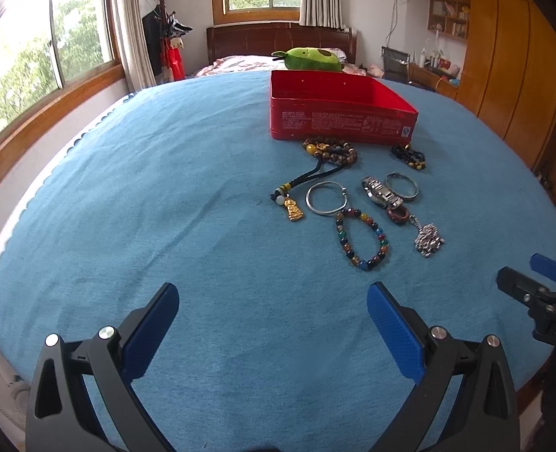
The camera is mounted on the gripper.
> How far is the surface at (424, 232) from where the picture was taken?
221 mm
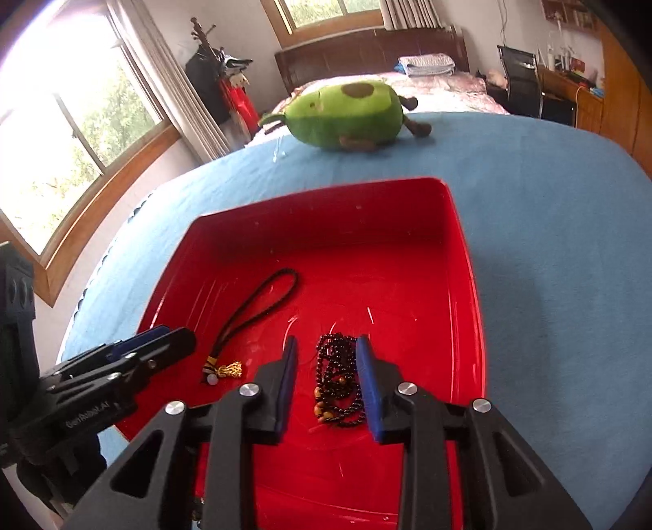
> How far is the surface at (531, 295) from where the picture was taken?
153 mm
